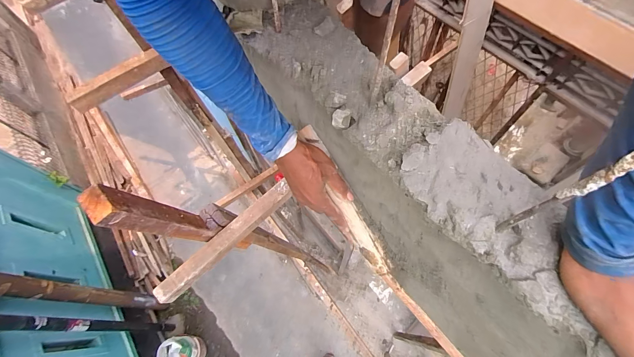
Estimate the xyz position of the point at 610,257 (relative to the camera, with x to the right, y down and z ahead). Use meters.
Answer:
(0.234, 0.063, 0.232)

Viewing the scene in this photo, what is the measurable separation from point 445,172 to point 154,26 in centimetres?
34.0

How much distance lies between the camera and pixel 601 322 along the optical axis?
9.27 inches

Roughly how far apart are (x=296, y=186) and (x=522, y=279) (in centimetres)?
28.0

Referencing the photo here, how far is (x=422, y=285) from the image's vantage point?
1.505 feet

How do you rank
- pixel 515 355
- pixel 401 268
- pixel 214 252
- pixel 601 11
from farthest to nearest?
pixel 601 11, pixel 214 252, pixel 401 268, pixel 515 355

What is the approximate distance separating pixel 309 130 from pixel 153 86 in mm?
2315

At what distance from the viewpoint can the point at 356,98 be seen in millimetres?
372

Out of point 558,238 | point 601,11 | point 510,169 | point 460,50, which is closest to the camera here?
point 558,238

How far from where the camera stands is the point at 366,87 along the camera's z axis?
0.379 meters

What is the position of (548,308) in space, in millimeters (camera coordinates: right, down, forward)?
(211, 118, 265)

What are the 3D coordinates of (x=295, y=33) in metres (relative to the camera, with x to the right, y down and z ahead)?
(-0.032, -0.212, 0.424)

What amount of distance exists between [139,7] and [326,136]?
26.6 centimetres

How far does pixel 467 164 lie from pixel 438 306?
0.828 ft

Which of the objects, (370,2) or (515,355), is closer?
(515,355)

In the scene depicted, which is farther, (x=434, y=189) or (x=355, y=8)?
(x=355, y=8)

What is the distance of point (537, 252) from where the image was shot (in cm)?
27.6

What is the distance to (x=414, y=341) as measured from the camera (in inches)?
96.90

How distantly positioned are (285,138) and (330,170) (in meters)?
0.086

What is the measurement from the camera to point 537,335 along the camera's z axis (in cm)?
30.5

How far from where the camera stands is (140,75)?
0.944m

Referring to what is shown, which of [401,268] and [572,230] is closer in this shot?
[572,230]

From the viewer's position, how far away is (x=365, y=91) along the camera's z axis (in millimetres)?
376
